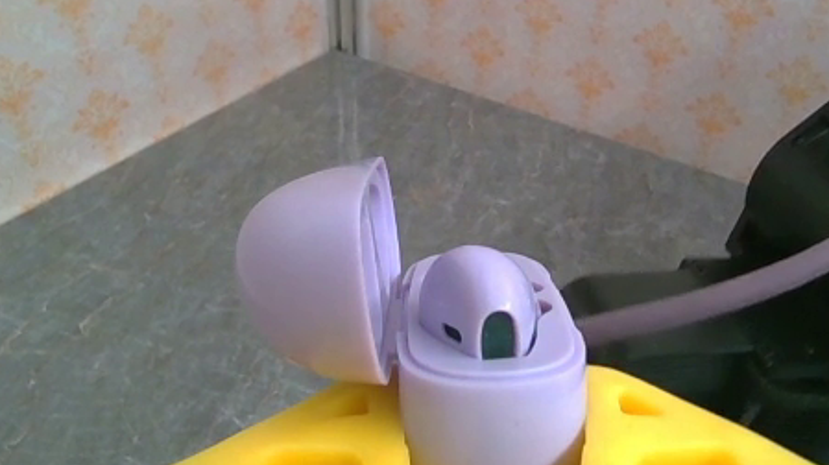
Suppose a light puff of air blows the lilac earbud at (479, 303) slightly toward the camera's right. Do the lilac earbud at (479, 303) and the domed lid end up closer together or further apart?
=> further apart
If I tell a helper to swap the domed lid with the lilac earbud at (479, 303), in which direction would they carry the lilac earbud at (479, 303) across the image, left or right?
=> left
